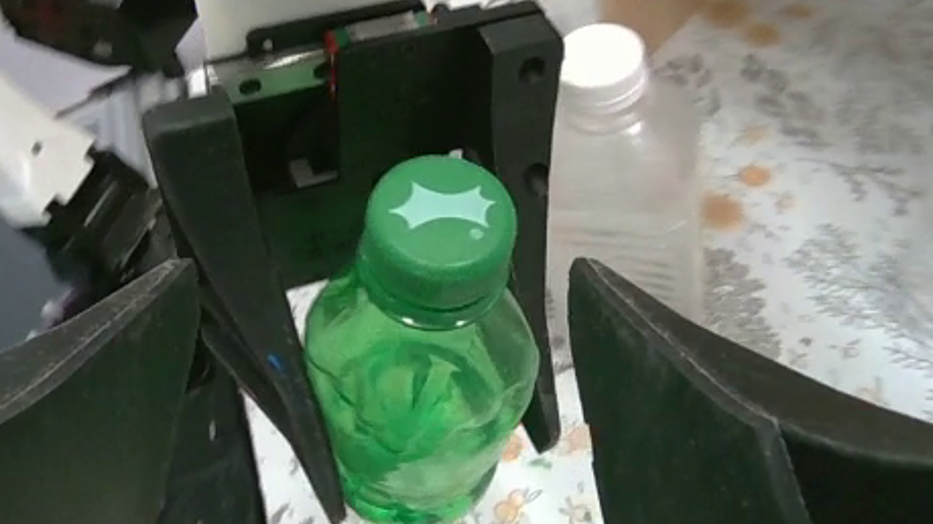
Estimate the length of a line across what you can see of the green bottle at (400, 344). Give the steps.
True size ≈ 5.6 cm
Endpoints: (308, 359), (527, 324)
Apparent size = sqrt((527 - 308)^2 + (359 - 324)^2) = 222 px
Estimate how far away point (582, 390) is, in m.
0.14
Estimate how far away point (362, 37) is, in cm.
20.9
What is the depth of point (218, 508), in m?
0.51
